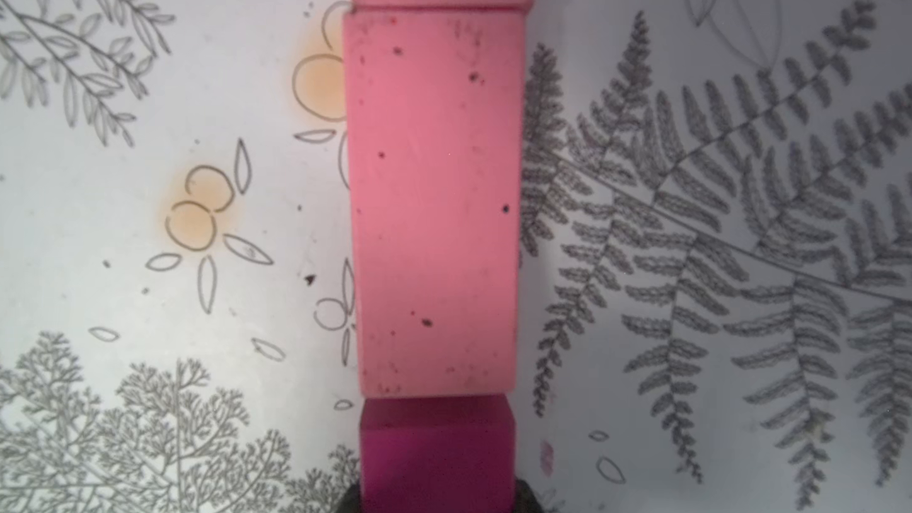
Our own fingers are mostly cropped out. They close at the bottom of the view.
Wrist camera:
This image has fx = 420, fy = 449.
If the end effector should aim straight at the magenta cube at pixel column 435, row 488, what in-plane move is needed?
Left: 0 mm / up: 17 mm
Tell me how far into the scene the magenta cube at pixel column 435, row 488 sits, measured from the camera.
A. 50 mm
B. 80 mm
B
